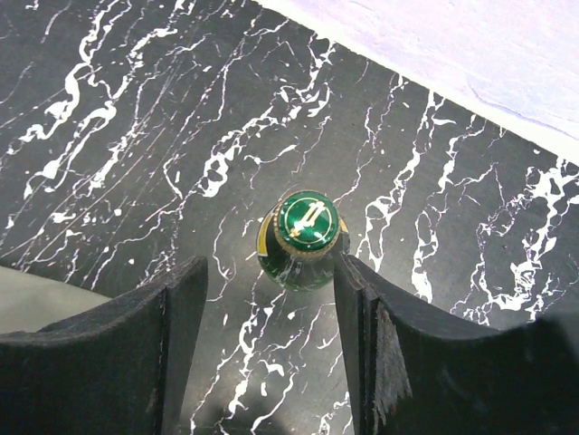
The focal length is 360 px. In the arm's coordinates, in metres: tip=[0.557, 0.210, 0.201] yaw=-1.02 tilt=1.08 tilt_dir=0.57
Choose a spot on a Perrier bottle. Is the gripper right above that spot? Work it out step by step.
Perrier bottle: at (302, 235)
Spot straight below the gripper: (277, 269)
Gap right in the image ≈ 0.014 m
Gap up in the image ≈ 0.009 m
Image right, in the arm's axes = (cos(yaw), sin(yaw)) = (cos(-1.02), sin(-1.02)) = (0.523, -0.852)
Image up, in the arm's axes = (-sin(yaw), cos(yaw)) = (0.852, 0.523)
Move = gap right × image right + gap up × image up = 0.014 × (0.523, -0.852) + 0.009 × (0.852, 0.523) = (0.015, -0.007) m
Goal = tip + move = (0.557, 0.210) + (0.015, -0.007) = (0.572, 0.203) m
Distance to move = √(0.015² + (-0.007)²) = 0.017 m
Lined up (within 0.02 m)? 0.017 < 0.02, so yes
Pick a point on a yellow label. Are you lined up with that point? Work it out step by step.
Yellow label: at (262, 248)
Spot straight below the gripper: (277, 269)
Gap right in the image ≈ -0.009 m
Gap up in the image ≈ 0.012 m
Image right, in the arm's axes = (cos(yaw), sin(yaw)) = (cos(-1.02), sin(-1.02)) = (0.523, -0.852)
Image up, in the arm's axes = (-sin(yaw), cos(yaw)) = (0.852, 0.523)
Move = gap right × image right + gap up × image up = -0.009 × (0.523, -0.852) + 0.012 × (0.852, 0.523) = (0.006, 0.014) m
Goal = tip + move = (0.557, 0.210) + (0.006, 0.014) = (0.563, 0.224) m
Distance to move = √(0.006² + 0.014²) = 0.015 m
Lined up (within 0.02 m)? 0.015 < 0.02, so yes
